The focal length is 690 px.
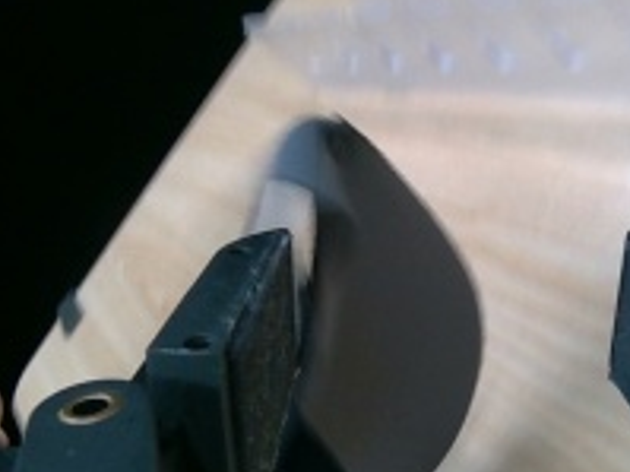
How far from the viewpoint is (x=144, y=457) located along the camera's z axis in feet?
0.206

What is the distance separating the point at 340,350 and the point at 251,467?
86 mm

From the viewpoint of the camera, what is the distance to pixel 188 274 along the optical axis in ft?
1.550

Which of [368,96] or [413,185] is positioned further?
[368,96]

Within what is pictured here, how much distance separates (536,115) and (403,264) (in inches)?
6.64

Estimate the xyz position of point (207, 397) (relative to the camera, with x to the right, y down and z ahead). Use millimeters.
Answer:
(-11, 17, 72)

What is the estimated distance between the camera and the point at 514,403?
245 millimetres

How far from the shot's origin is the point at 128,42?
2.465 ft

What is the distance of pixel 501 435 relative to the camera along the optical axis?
0.797 ft

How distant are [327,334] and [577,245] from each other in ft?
0.465

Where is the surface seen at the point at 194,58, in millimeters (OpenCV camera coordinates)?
(-127, -191, 771)

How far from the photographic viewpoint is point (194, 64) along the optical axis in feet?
2.538

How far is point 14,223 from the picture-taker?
81.2 cm

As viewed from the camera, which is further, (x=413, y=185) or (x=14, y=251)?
(x=14, y=251)

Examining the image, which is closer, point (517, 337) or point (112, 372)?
point (517, 337)

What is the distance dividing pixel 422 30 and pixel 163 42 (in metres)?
0.501

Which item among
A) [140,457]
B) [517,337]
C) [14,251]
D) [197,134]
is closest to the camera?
[140,457]

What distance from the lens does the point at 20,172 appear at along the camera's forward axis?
78.8cm

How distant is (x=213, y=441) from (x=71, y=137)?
76.2 cm

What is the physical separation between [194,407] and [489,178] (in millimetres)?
262

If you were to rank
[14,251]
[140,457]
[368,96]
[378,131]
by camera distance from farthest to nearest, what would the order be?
1. [14,251]
2. [368,96]
3. [378,131]
4. [140,457]

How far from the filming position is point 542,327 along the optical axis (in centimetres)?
25.2

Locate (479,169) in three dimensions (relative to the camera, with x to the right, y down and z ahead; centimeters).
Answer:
(7.8, -3.1, 32.1)
